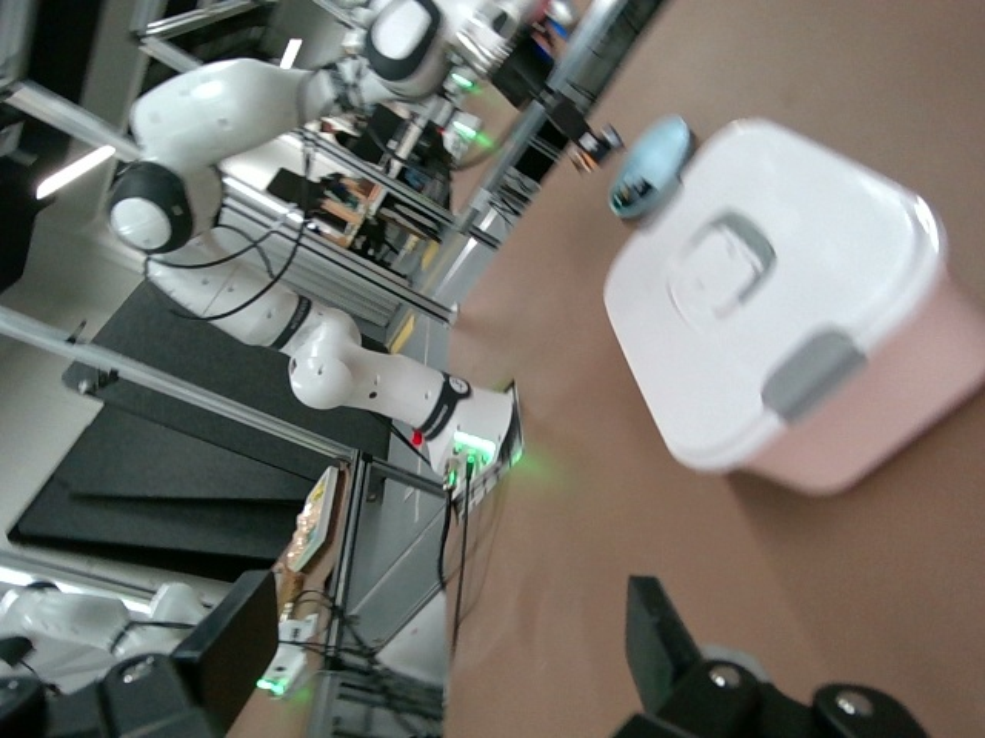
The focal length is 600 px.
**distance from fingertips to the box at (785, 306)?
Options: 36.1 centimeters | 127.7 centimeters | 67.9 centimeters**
36.1 centimeters

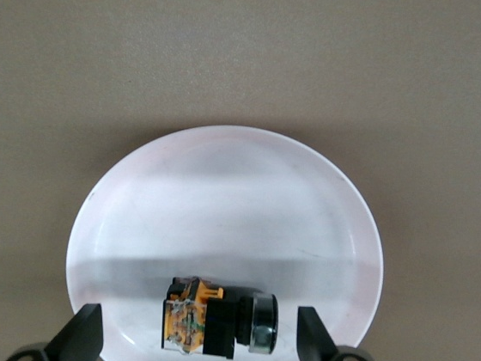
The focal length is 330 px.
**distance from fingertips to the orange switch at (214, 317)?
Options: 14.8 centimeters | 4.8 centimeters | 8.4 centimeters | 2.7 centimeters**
2.7 centimeters

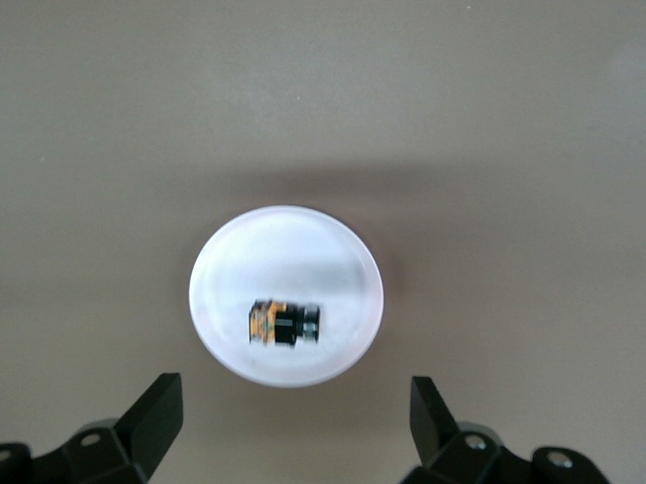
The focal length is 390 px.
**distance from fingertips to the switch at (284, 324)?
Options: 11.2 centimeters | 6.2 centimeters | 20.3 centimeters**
20.3 centimeters

